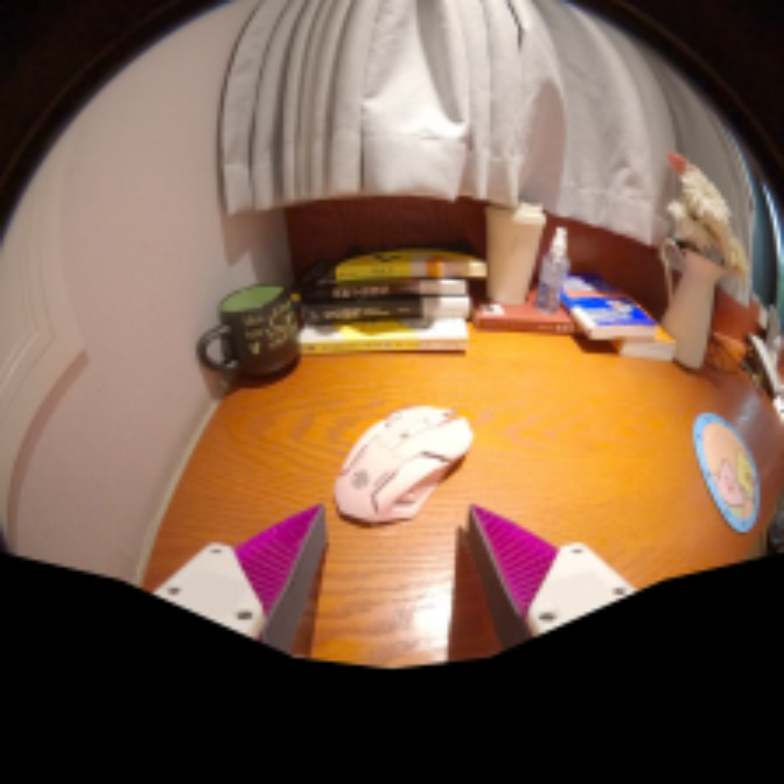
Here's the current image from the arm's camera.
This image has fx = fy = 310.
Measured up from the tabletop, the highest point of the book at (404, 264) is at 9.6 centimeters.
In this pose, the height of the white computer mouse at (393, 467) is 4.1 centimeters.
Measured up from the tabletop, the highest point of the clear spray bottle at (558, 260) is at 15.1 centimeters.
